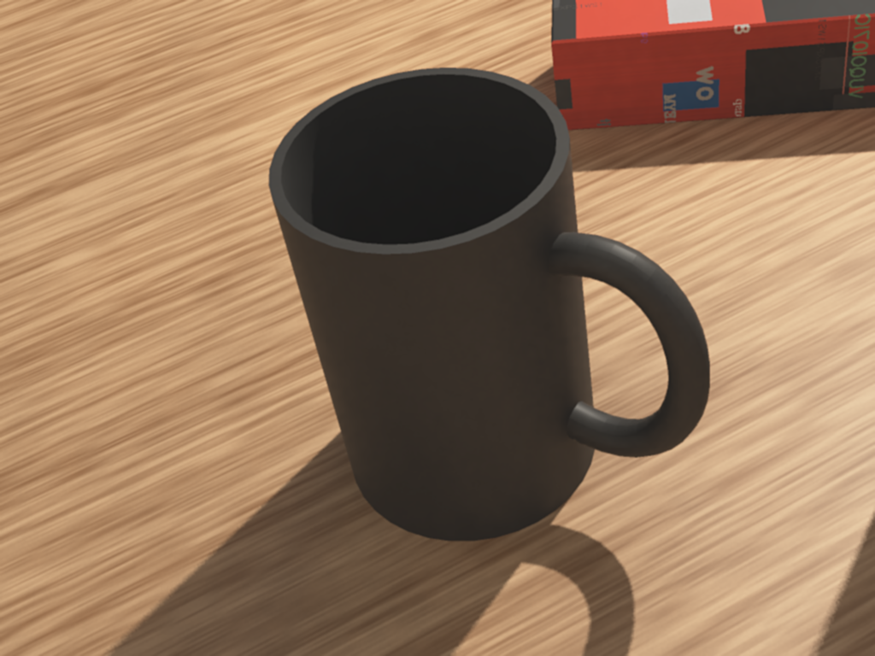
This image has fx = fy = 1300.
Input: Where along the depth axis is the mug at pixel <468, 312>, counting from the camera?
Output: 29.1 cm
Input: Where along the depth axis is pixel <504, 426>, counting from the camera?
Output: 31.9 cm
Input: Where along the depth axis is pixel <479, 546>, counting from the camera?
Output: 34.6 cm
Input: Where along the depth axis is pixel <599, 354>, counting from the camera?
Output: 39.0 cm
